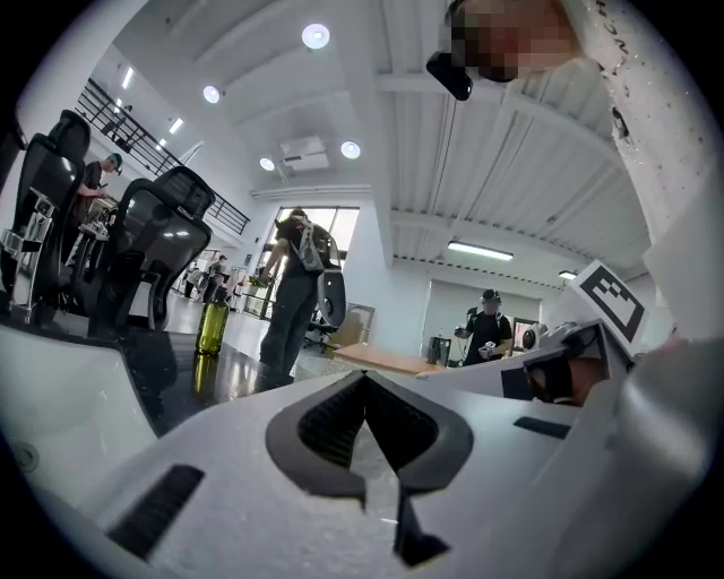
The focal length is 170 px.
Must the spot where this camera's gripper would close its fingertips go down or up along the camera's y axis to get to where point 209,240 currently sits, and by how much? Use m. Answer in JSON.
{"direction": "up", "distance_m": 0.319}

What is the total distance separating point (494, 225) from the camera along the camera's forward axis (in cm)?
259.8

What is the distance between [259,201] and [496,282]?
9.665 metres

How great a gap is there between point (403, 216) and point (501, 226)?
188.3cm

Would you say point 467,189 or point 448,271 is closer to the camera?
point 467,189

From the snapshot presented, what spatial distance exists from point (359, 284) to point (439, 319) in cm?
258.4

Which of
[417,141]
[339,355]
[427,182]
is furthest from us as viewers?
[427,182]

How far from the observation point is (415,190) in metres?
2.532

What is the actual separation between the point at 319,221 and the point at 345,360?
18.500ft

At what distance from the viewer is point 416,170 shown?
215.2cm

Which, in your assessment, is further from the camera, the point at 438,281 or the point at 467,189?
the point at 438,281

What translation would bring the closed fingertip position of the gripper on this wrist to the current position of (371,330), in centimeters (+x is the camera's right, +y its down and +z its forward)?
(22.9, 113.0, 460.6)

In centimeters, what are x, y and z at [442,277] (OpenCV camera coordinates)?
(240.5, -34.1, 487.0)

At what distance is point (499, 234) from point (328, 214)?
5.295m

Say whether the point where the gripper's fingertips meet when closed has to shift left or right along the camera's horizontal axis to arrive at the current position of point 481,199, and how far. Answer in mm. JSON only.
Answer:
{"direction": "right", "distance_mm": 1843}

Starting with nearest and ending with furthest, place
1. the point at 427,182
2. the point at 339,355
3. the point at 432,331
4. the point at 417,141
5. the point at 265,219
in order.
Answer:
the point at 339,355, the point at 417,141, the point at 427,182, the point at 432,331, the point at 265,219

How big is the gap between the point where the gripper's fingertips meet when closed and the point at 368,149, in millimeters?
2382

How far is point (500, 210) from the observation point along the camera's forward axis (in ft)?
7.323

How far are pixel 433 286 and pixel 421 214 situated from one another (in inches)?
103.43

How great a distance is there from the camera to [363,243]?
5357mm

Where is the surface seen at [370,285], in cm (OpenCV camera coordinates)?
(21.6, -10.0, 503.7)

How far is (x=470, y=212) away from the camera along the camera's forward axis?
8.258ft

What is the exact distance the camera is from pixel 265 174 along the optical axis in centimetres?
547.0

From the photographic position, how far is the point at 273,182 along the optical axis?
230.60 inches

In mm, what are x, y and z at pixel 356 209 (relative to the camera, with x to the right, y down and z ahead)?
(-226, -2845, 5786)

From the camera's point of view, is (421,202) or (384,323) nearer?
(421,202)

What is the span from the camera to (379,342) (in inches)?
181.43
